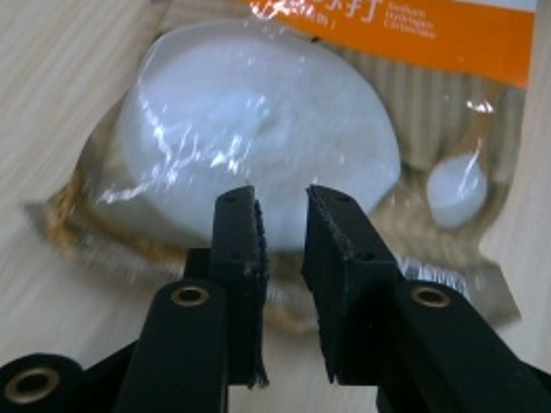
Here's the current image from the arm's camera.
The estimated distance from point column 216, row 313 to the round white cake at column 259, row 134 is 3 in.
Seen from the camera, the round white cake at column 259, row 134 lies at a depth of 5 in.
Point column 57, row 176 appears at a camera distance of 6 in.
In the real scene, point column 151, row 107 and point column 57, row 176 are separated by 2 in, point to point.
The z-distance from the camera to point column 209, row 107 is 5 in.
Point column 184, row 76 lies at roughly 6 in from the camera.
